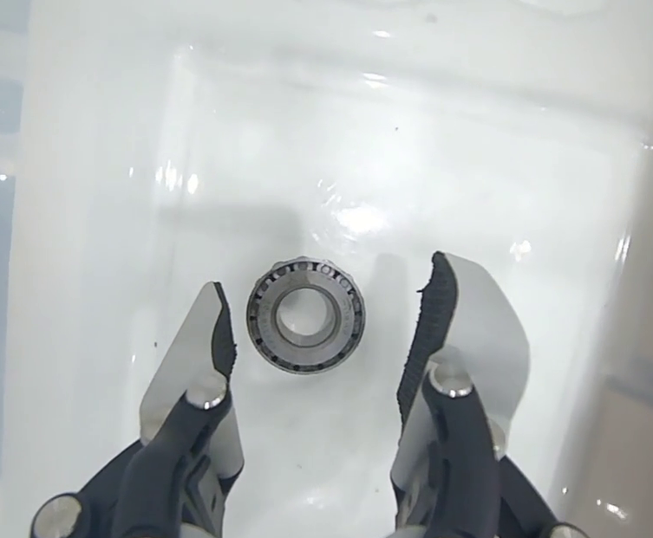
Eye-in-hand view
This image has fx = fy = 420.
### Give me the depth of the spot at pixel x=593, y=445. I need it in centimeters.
It's 14.9 cm away.

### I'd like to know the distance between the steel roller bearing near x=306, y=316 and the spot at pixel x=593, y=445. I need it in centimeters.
11.8 cm or so.

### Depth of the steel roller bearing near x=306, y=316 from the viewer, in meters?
About 0.139 m from the camera.

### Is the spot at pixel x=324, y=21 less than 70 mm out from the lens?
No

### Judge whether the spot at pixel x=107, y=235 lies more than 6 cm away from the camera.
Yes

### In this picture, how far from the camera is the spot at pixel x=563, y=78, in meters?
I'd estimate 0.142 m.

